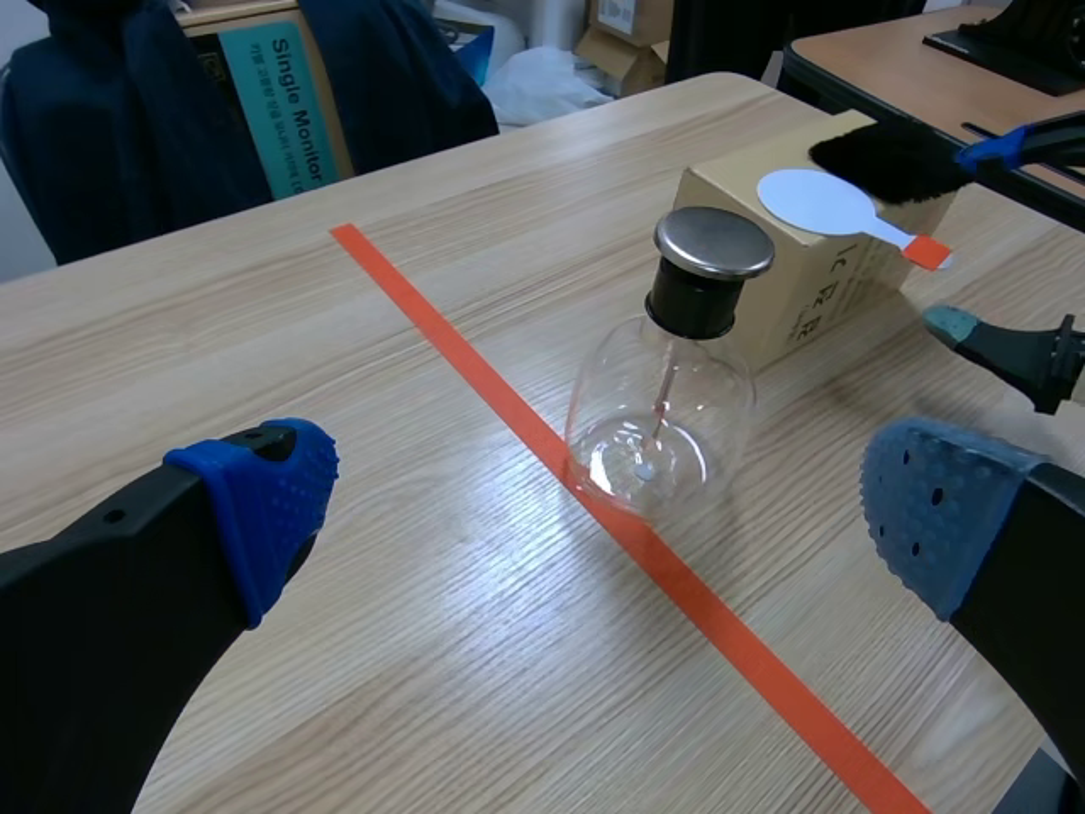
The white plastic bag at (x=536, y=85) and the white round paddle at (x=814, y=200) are 71 in apart.
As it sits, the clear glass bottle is 6 in tall.
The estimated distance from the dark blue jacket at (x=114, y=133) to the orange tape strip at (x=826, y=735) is 25 in.
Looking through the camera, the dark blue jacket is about 21 in away.
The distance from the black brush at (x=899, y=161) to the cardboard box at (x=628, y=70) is 71 in.
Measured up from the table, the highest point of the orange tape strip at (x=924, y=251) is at 4 in.
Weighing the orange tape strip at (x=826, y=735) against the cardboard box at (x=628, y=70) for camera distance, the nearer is the orange tape strip.
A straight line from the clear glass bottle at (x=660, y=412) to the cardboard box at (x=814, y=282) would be 6 in long.
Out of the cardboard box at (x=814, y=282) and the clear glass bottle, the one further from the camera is the cardboard box.
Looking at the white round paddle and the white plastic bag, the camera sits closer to the white round paddle.
